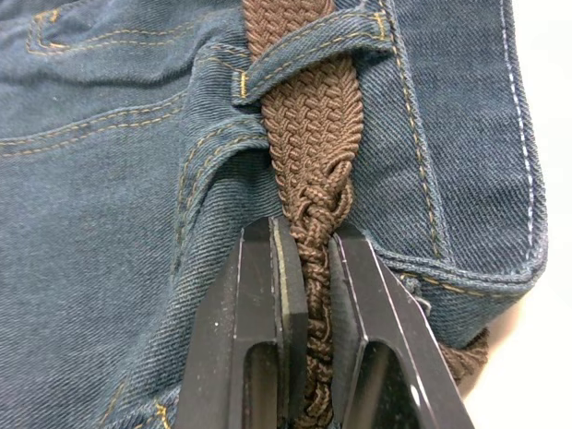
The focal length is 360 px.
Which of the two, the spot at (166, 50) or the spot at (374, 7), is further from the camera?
the spot at (166, 50)
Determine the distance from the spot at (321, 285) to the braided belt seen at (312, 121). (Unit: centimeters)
4.5 cm
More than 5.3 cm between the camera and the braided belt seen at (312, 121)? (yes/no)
yes
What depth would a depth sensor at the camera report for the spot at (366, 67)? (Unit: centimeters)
10.1 cm
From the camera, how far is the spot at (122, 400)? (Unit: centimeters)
8.3 cm
